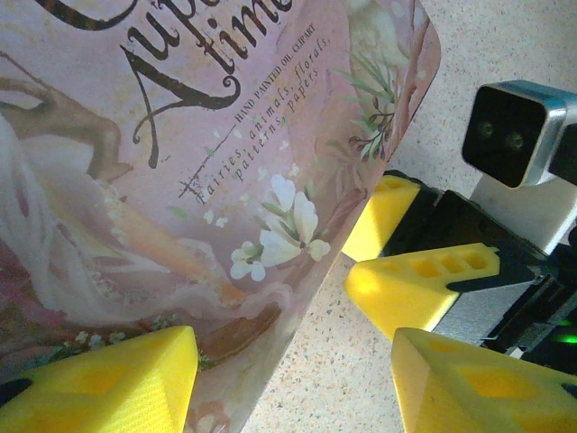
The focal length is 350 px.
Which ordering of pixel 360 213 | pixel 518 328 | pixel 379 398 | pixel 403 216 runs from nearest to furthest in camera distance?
pixel 360 213 < pixel 518 328 < pixel 403 216 < pixel 379 398

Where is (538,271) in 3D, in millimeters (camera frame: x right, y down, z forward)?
(103, 23, 142)

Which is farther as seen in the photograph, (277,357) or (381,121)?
(381,121)

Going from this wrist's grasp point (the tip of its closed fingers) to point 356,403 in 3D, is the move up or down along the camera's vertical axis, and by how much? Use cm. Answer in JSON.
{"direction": "down", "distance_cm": 10.2}

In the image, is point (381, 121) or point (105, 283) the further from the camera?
point (381, 121)

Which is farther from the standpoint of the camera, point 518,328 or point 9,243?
point 518,328

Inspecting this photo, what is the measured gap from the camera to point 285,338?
115mm

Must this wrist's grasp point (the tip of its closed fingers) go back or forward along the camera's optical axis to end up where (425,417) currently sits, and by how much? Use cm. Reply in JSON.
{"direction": "back", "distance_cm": 2.1}

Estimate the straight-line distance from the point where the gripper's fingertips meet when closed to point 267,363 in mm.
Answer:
22

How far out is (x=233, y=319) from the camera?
0.103 meters

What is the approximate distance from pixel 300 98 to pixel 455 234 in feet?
0.406

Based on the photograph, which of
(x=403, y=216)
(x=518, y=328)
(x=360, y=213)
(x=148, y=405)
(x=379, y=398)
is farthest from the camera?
(x=379, y=398)

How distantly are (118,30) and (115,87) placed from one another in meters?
0.014

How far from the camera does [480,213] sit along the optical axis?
17.8cm

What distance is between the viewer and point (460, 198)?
7.51 inches

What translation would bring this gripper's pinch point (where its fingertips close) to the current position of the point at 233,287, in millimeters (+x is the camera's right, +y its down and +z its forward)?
(-17, -13, 9)

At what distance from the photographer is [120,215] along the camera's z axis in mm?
86

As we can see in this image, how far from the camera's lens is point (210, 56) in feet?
0.323

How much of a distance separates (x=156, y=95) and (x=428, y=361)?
0.294ft

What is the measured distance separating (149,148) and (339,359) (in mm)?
206

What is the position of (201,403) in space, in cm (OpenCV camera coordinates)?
(-2.4, 5.3, 9.8)

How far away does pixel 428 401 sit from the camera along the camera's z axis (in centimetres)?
7.0

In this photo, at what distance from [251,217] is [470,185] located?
0.301 metres

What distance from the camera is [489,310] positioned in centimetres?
13.8

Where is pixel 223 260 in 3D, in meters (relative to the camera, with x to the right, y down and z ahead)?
(-0.019, 0.013, 0.101)

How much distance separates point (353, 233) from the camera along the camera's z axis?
194mm
